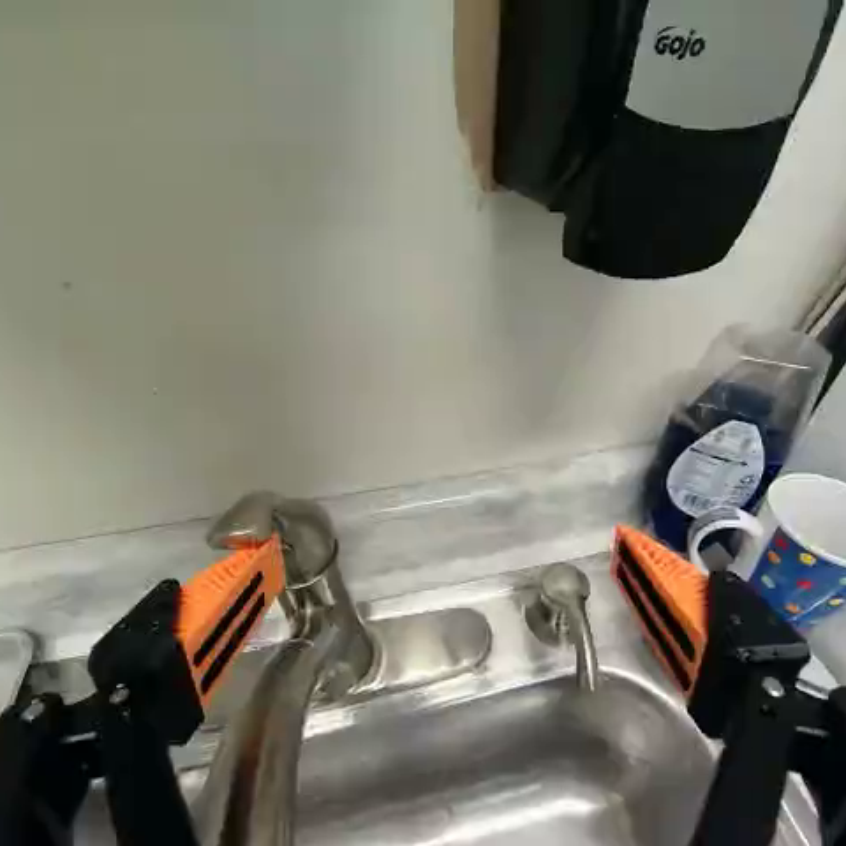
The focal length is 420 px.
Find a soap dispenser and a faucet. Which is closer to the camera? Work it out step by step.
Soap dispenser: at (656, 159), depth ≈ 16.8 cm
Faucet: at (325, 617), depth ≈ 27.1 cm
Compare the depths: 16.8 < 27.1
Closer: soap dispenser
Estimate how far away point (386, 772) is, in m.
0.377
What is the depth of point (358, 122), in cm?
21.4
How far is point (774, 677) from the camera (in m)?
0.108
